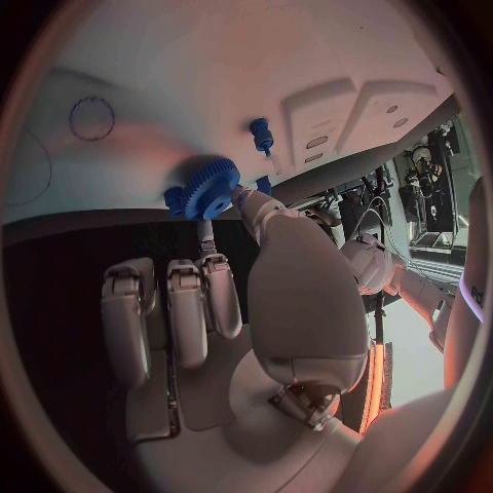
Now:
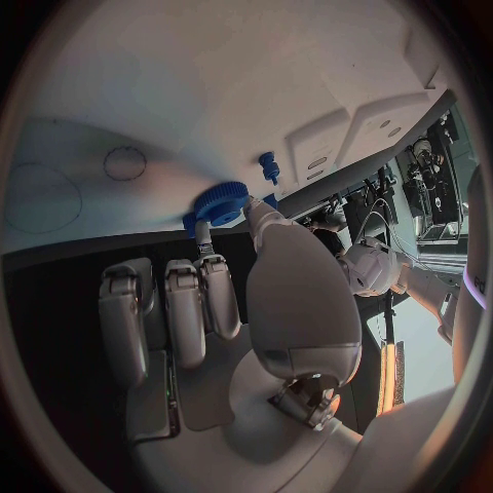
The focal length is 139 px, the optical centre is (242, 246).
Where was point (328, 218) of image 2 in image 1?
[322, 213]
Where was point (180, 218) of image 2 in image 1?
[161, 194]
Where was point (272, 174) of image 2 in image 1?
[265, 143]
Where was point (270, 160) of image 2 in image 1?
[263, 128]
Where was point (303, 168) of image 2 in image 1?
[301, 146]
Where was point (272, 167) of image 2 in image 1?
[265, 135]
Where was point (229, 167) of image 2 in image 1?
[215, 133]
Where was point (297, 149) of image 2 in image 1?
[295, 118]
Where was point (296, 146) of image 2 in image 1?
[294, 113]
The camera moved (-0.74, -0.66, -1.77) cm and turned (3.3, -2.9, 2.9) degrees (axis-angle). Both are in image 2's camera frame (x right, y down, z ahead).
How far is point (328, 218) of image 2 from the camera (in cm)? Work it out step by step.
In image 1: (322, 213)
Lens distortion: too large to triangulate
Depth by eye ≈ 149.1 cm
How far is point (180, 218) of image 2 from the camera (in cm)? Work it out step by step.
In image 1: (161, 194)
Lens distortion: too large to triangulate
Depth by eye ≈ 15.2 cm
